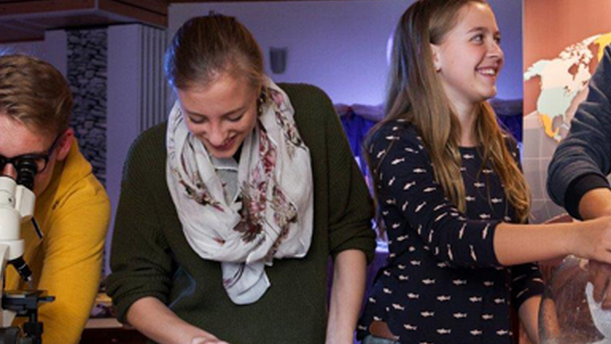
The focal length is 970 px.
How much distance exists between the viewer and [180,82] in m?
2.04

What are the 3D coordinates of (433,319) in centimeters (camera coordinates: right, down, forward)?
(29, 33, 216)

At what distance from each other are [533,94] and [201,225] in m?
4.57

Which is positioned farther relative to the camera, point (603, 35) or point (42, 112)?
point (603, 35)

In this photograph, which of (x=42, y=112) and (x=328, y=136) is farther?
(x=328, y=136)

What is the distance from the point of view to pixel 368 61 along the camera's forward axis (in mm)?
10149

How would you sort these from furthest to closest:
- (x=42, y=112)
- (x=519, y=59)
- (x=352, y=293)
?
(x=519, y=59)
(x=352, y=293)
(x=42, y=112)

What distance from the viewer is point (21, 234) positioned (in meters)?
2.09

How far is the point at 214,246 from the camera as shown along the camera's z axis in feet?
7.02

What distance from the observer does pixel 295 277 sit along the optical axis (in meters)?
2.29

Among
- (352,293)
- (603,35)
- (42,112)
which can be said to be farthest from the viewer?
(603,35)

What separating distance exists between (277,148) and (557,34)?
4.35 m

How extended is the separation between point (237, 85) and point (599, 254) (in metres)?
0.86

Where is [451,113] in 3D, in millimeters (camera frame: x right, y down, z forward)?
(351, -140, 2319)

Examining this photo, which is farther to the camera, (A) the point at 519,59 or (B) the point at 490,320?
(A) the point at 519,59

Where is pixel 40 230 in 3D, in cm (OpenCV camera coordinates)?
(-57, 13, 212)

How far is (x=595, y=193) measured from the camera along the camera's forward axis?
178 cm

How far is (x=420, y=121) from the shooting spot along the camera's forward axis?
2290 millimetres

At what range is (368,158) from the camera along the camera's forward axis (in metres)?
2.30

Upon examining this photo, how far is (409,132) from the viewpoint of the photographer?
2.25m

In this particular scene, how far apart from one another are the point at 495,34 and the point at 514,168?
0.35m

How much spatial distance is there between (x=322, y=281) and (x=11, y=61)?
86 cm

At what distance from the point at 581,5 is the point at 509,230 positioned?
4.44 metres
